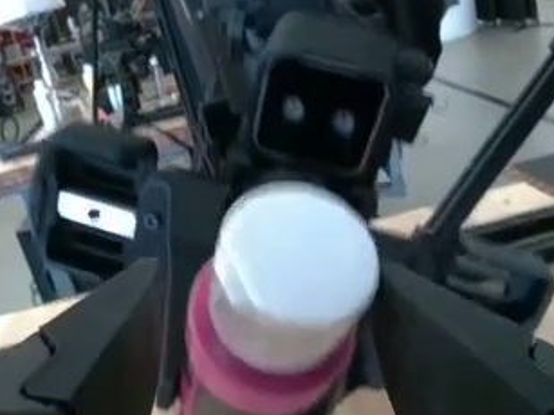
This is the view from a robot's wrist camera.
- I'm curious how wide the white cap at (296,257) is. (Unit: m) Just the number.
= 0.027
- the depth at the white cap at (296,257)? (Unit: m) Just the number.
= 0.098
